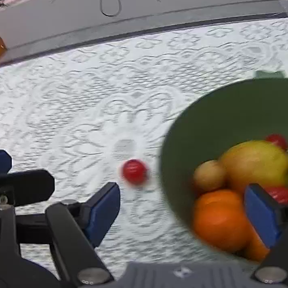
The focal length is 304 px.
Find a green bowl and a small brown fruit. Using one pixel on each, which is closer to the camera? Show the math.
Green bowl: at (268, 103), depth ≈ 31.4 cm
Small brown fruit: at (208, 175), depth ≈ 25.8 cm
Compare the depths: 25.8 < 31.4
Closer to the camera: small brown fruit
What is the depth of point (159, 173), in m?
0.243
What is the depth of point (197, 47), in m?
0.545
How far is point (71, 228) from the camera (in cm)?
7.5
